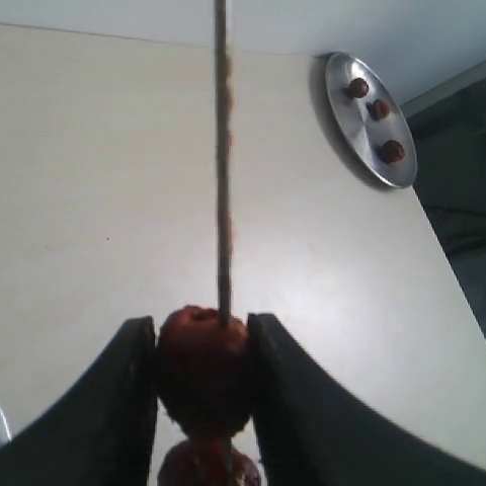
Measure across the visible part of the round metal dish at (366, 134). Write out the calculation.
Real span ≈ 20.3 cm
Edge pixels: (333, 53), (407, 186)
Span in pixels = √((407 − 333)² + (186 − 53)²) = 152 px
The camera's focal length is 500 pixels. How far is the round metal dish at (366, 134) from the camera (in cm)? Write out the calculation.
Depth = focal length × real span ÷ span in pixels = 500 × 20.3 ÷ 152 = 66.8 cm
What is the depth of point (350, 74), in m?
0.699
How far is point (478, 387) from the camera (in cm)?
62.0
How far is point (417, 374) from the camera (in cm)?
53.7
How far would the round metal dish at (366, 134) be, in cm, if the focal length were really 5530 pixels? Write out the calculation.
Depth = focal length × real span ÷ span in pixels = 5530 × 20.3 ÷ 152 = 738.5 cm
